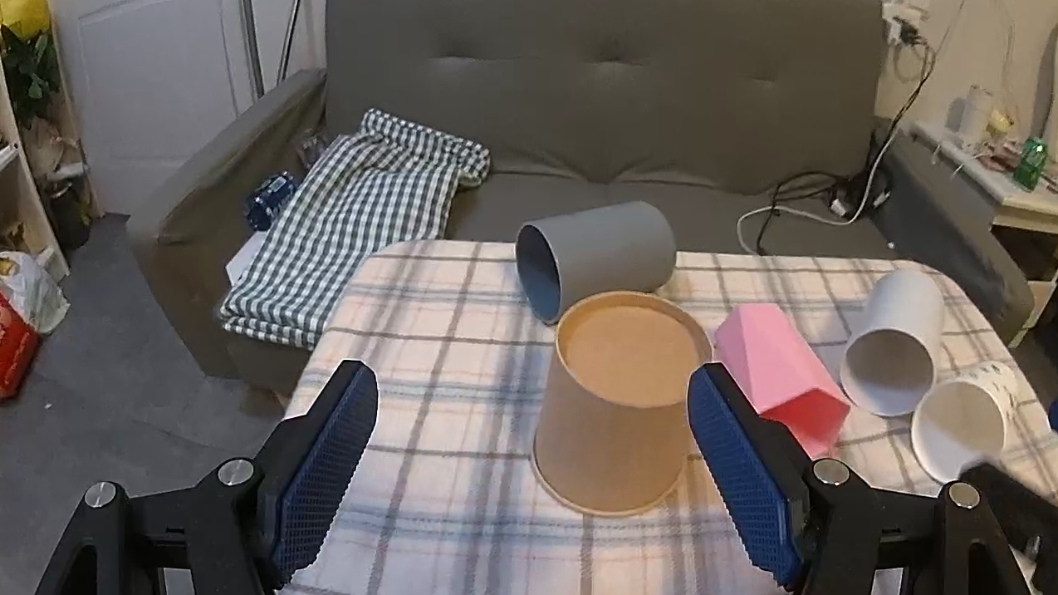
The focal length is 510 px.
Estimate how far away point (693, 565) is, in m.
0.205
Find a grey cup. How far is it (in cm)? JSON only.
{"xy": [570, 257], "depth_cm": 32.4}
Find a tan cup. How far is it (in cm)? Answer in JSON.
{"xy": [612, 430], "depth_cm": 20.2}
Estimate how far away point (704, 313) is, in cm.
36.9
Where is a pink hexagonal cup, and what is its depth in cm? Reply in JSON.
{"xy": [764, 351], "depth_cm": 26.2}
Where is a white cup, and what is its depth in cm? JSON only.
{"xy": [889, 366], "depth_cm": 29.6}
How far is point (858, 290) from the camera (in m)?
0.391
